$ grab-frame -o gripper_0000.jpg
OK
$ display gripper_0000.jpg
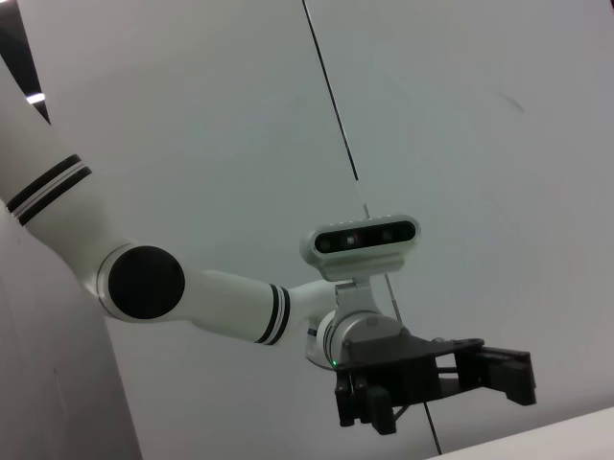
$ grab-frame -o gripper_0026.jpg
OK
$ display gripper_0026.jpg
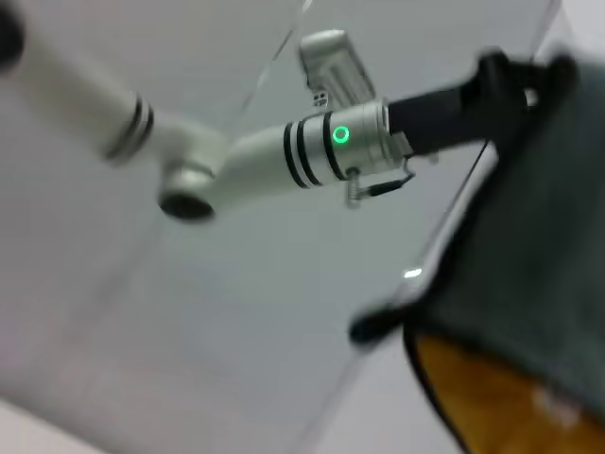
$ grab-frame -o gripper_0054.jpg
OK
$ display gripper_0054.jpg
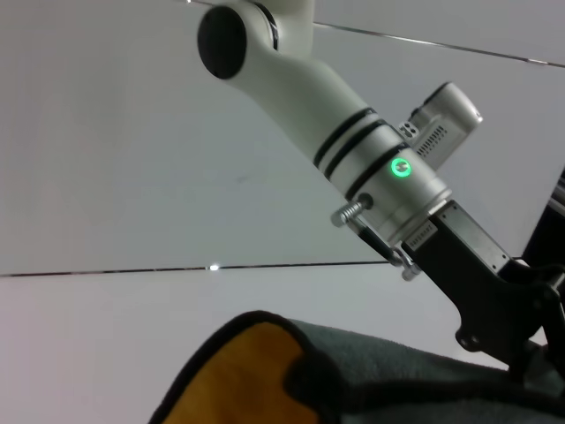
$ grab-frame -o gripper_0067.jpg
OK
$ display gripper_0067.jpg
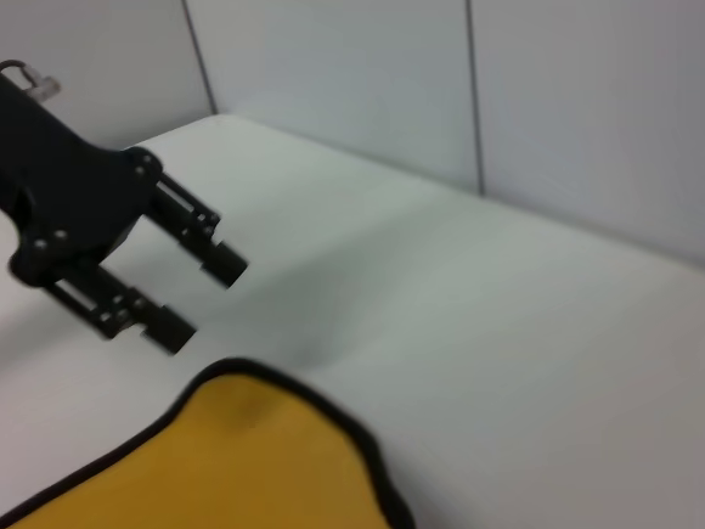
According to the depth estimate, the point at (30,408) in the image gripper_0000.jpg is 1.14 meters from the camera.
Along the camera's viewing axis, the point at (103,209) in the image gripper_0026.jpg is 0.72 meters out.
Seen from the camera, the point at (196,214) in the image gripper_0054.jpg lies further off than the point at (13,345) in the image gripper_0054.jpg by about 0.14 meters.
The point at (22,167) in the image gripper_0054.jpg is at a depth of 0.68 meters.
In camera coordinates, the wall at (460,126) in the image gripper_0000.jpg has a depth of 0.78 meters.
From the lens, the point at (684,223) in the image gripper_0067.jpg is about 0.48 meters away.
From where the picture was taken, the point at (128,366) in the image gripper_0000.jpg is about 0.78 meters away.
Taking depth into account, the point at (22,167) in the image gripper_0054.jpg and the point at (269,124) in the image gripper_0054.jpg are 0.32 meters apart.
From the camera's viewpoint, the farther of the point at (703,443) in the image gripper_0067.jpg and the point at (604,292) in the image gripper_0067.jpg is the point at (604,292) in the image gripper_0067.jpg.
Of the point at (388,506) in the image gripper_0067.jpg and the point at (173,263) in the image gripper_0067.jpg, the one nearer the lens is the point at (388,506) in the image gripper_0067.jpg.
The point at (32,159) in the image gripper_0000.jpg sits 0.44 meters from the camera.
